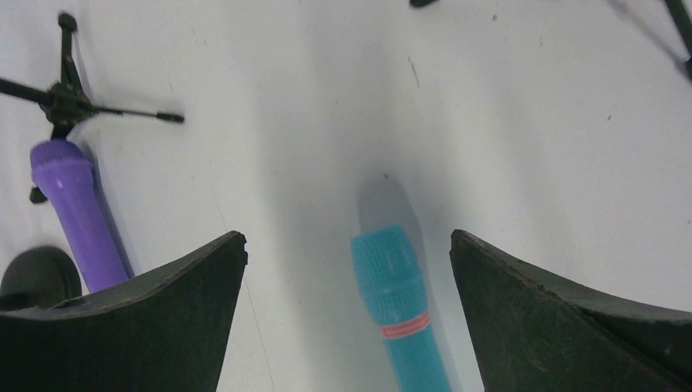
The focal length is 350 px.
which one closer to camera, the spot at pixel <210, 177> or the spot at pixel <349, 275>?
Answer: spot at pixel <349, 275>
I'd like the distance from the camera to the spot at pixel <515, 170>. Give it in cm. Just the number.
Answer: 24.5
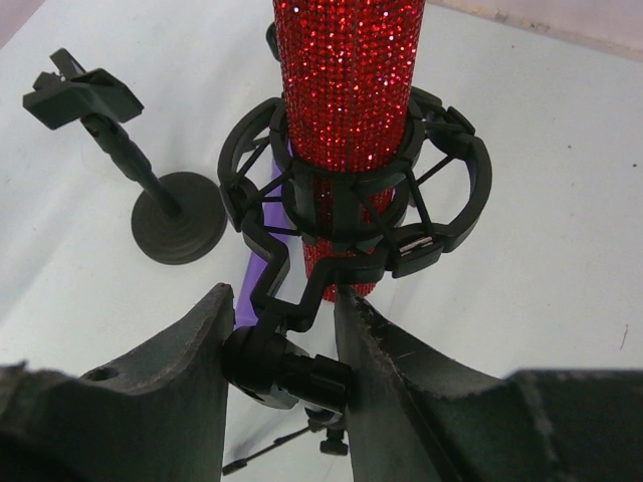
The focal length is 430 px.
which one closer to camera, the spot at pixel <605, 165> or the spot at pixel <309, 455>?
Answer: spot at pixel <309, 455>
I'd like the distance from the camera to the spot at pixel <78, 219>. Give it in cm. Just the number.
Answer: 48.7
